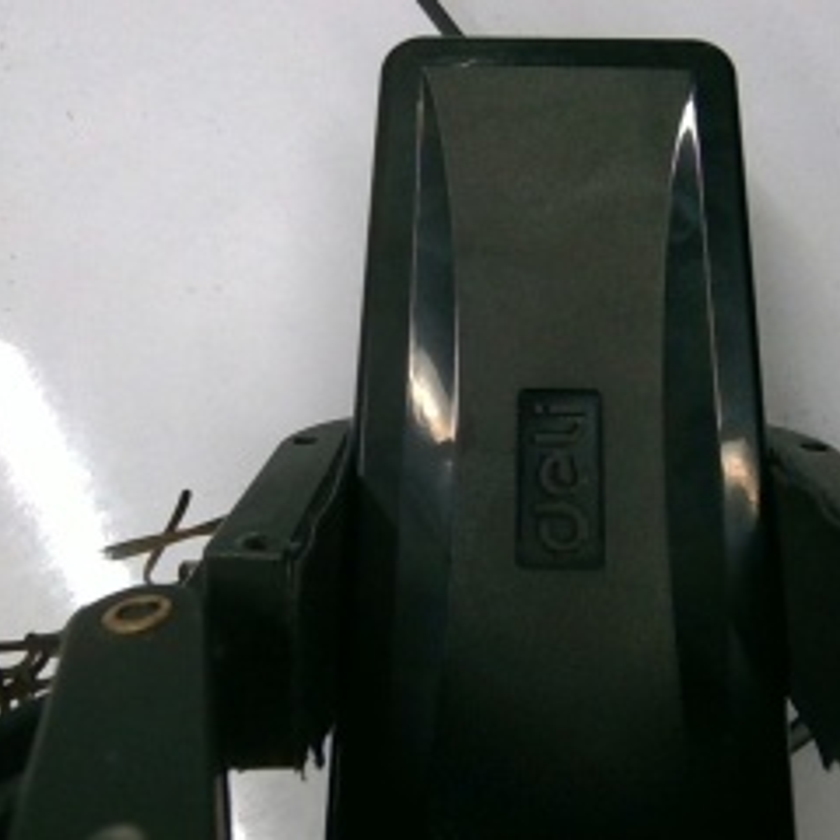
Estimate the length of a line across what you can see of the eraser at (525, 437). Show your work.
True size ≈ 4.2 cm
Edge pixels: (355, 437), (761, 437)
Apparent size = 761 − 355 = 406 px
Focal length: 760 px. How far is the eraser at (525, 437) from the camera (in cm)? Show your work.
Depth = focal length × true size ÷ apparent size = 760 × 4.2 ÷ 406 = 7.9 cm
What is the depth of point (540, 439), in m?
0.078
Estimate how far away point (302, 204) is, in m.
0.131
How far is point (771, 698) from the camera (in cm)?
7.2
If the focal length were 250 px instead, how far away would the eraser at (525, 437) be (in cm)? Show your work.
Depth = focal length × true size ÷ apparent size = 250 × 4.2 ÷ 406 = 2.6 cm
